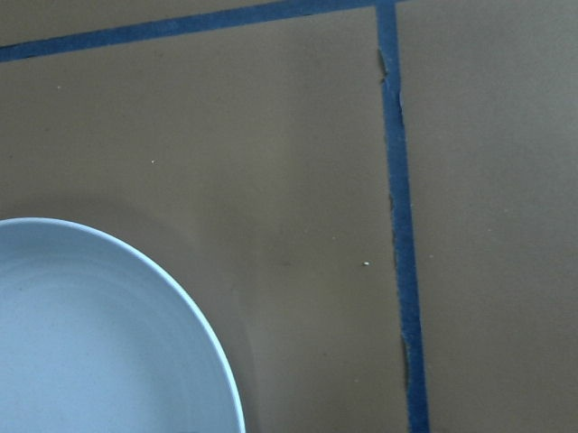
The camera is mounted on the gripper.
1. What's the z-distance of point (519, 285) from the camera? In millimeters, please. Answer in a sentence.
The z-distance from the camera to point (519, 285) is 205mm.
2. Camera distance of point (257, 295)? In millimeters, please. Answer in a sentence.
The camera is separated from point (257, 295) by 225mm.
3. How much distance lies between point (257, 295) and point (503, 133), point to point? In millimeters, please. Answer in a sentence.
The real-world distance between point (257, 295) and point (503, 133) is approximately 150mm.
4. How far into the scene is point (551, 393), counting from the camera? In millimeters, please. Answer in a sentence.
Point (551, 393) sits 202mm from the camera.
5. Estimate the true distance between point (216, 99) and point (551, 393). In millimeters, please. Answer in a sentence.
The distance from point (216, 99) to point (551, 393) is 227mm.
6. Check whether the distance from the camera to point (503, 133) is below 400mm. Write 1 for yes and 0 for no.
1
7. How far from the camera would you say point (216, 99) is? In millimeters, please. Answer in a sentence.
Point (216, 99) sits 231mm from the camera.
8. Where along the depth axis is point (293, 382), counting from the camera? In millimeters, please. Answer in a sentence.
The z-distance from the camera to point (293, 382) is 221mm.
